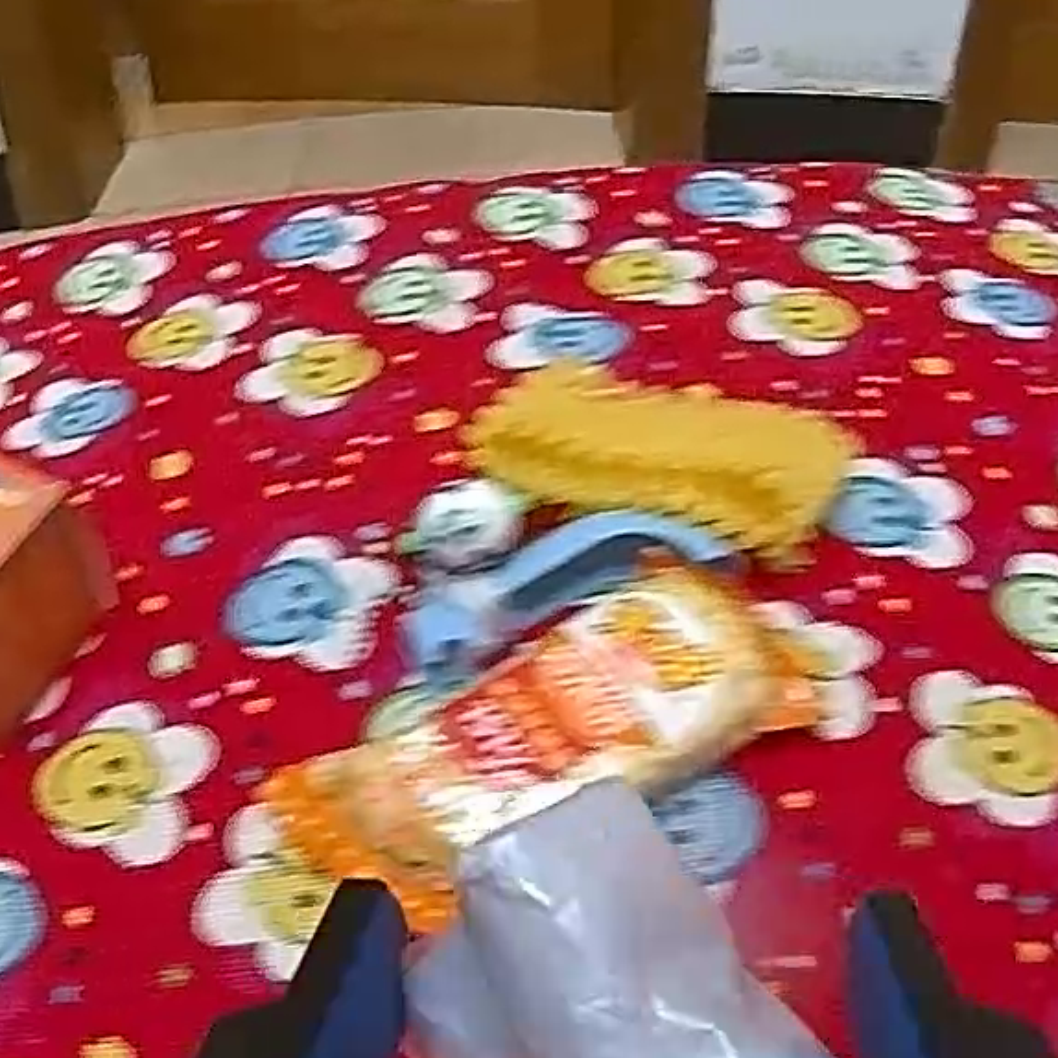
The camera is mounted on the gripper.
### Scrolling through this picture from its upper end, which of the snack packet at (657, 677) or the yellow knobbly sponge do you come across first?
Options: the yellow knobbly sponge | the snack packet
the yellow knobbly sponge

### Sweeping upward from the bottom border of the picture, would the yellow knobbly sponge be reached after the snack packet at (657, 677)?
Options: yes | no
yes

